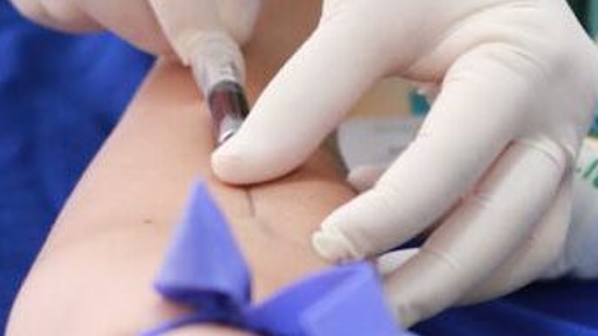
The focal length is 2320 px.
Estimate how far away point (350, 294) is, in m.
0.555
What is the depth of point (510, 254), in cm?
71.2
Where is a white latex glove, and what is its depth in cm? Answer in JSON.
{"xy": [451, 34], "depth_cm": 72.9}
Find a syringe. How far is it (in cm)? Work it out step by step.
Position in the image: (220, 81)
Edges: (210, 32), (231, 136)
Size in pixels = sqrt((231 - 210)**2 + (136 - 32)**2) = 106 px
Actual size ~ 3.5 cm
Depth = focal length * actual size / size in pixels = 2320 * 3.5 / 106 = 76.6 cm
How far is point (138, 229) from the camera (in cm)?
69.8
